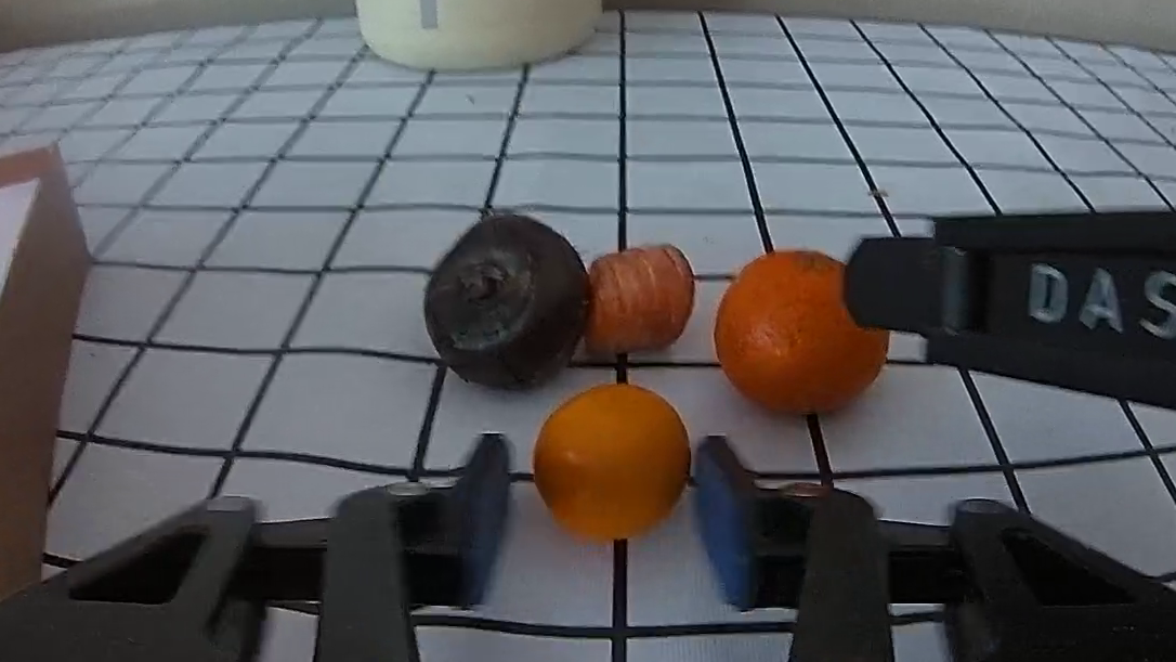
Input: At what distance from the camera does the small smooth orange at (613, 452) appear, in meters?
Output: 0.139
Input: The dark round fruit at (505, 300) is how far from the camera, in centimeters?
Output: 19.2
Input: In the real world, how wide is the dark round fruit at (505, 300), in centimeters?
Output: 4.1
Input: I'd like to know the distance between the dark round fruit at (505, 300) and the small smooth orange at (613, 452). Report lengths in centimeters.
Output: 6.4
